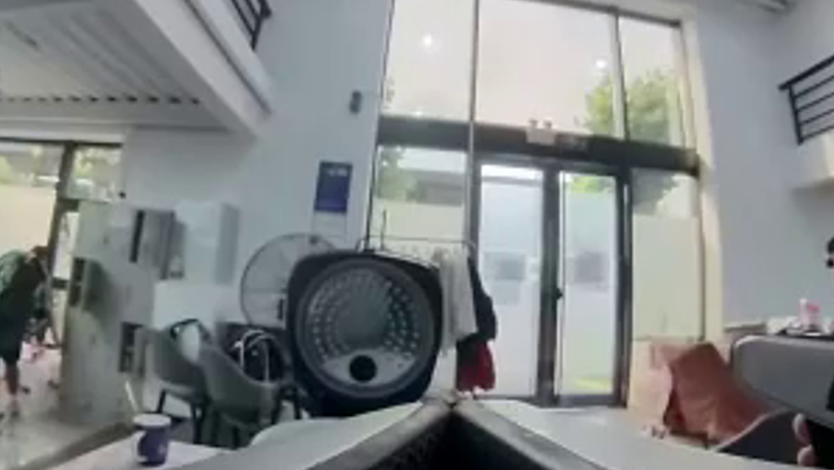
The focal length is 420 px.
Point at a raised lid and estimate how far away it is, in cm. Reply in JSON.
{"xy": [368, 328], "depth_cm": 67.5}
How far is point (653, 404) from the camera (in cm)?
315.7
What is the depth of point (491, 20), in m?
4.425
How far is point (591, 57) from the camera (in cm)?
448.1
